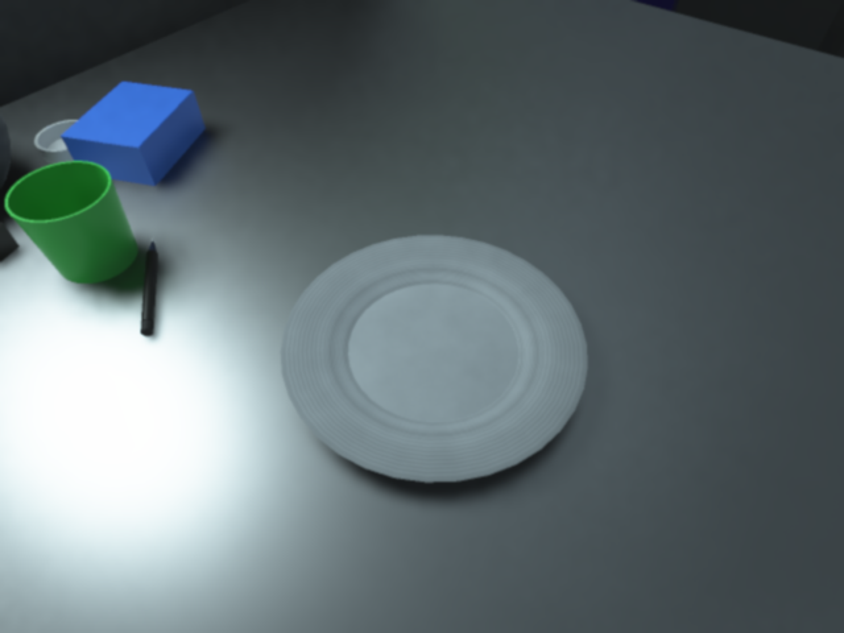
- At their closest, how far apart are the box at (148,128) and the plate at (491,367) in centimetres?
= 21.2
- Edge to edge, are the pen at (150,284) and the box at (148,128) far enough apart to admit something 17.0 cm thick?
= no
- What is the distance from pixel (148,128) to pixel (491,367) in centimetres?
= 38.2
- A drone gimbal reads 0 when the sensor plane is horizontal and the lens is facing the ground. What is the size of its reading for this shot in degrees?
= 40
